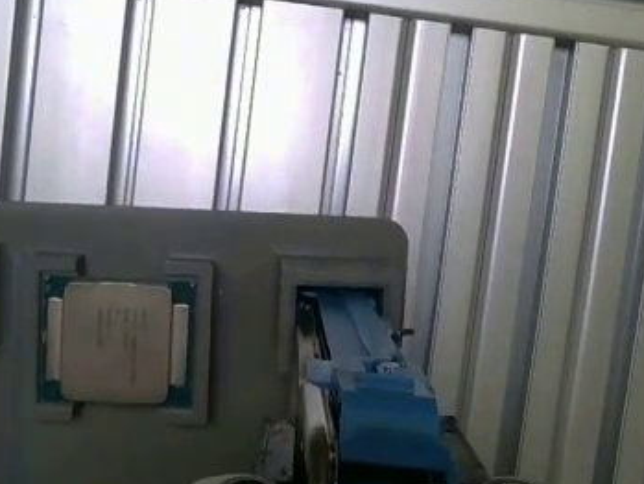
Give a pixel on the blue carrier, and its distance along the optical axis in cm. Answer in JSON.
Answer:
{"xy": [382, 460], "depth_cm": 12.1}

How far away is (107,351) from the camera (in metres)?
0.25

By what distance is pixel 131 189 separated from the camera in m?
0.27

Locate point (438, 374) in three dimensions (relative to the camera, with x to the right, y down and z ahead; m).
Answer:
(0.044, 0.050, 0.283)

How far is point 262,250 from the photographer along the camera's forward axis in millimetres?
260

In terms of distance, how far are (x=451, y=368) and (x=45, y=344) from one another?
0.15 m

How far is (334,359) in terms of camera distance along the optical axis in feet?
0.51

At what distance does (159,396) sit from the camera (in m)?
0.26

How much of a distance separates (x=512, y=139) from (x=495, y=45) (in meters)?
0.04

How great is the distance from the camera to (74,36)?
25.8 centimetres

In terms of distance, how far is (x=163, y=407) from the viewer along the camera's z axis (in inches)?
10.25

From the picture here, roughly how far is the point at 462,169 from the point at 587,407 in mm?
106

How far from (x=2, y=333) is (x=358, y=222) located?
132 mm

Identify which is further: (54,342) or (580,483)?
(580,483)

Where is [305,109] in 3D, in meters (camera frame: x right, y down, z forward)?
(-0.006, -0.049, 0.268)

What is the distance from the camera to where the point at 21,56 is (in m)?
0.26

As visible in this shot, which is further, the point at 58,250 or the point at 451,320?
the point at 451,320
